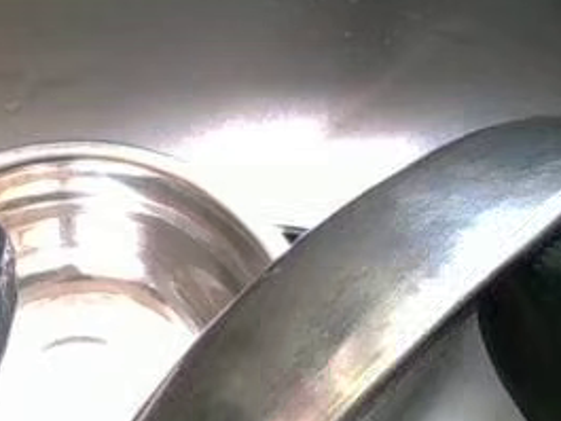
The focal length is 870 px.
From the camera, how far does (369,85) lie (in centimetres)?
37.0

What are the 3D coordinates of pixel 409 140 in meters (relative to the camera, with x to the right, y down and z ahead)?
(0.053, -0.029, 0.360)

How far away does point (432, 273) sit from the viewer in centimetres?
8.2

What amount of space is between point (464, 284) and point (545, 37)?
1.138ft

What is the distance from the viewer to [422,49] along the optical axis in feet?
1.262

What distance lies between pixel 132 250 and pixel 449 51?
17.5 cm

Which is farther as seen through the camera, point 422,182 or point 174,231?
point 174,231

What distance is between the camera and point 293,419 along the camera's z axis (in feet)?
0.257

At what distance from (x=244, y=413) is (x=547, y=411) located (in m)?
0.032

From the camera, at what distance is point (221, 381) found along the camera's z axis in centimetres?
8.7

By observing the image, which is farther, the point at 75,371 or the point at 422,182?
the point at 75,371

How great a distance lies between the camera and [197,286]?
30.7 centimetres

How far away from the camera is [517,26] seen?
1.312 feet

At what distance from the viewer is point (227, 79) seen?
0.356 metres

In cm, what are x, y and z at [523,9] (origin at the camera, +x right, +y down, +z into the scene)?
(11.2, -9.4, 40.5)

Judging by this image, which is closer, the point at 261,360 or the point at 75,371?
the point at 261,360

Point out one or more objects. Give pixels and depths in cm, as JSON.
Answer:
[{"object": "small bowl", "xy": [64, 307], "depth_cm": 29.6}]
